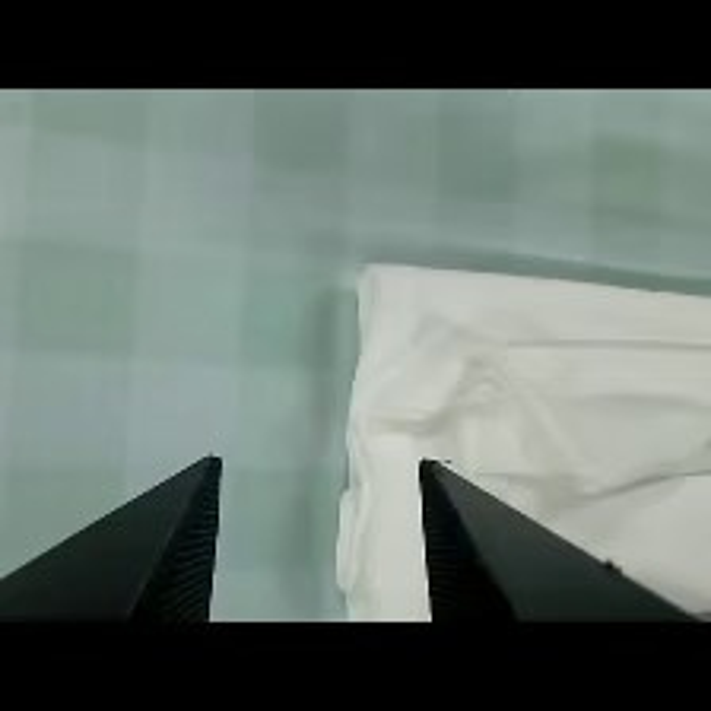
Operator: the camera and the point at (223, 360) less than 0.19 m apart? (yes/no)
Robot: No.
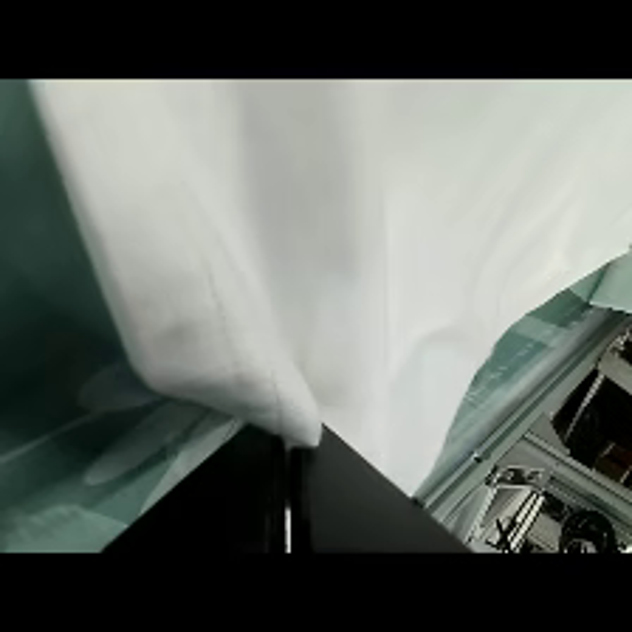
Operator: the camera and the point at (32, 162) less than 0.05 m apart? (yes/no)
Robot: No.
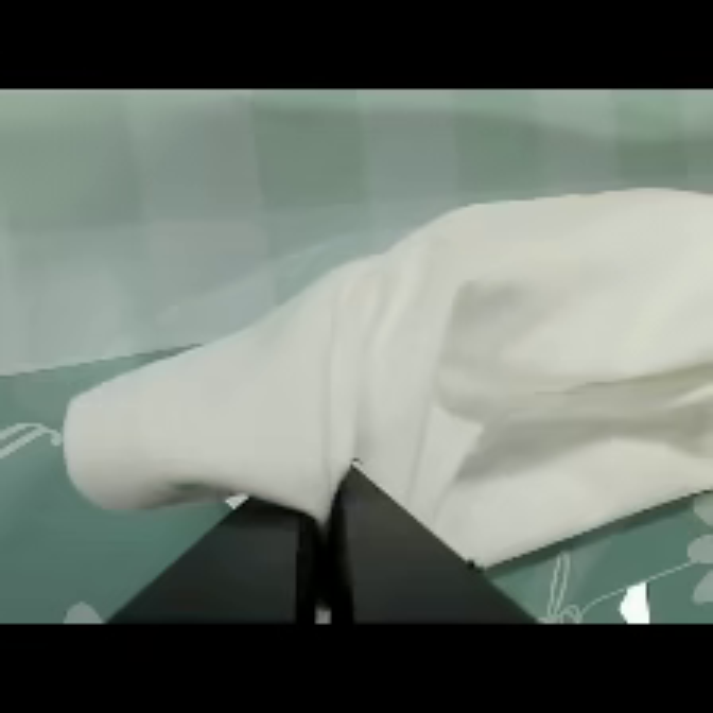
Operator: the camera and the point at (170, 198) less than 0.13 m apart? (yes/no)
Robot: No.
